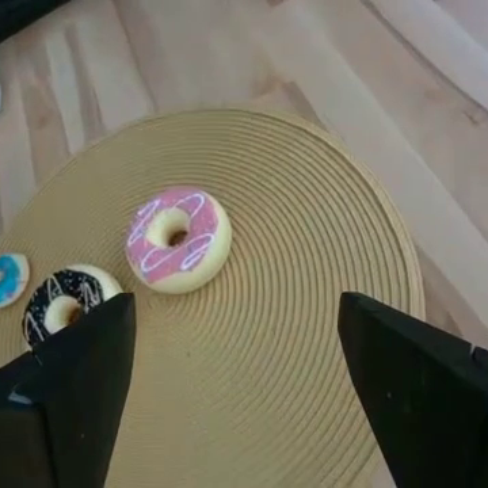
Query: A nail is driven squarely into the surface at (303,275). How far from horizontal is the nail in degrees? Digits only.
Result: 89
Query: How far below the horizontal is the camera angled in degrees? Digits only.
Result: 62
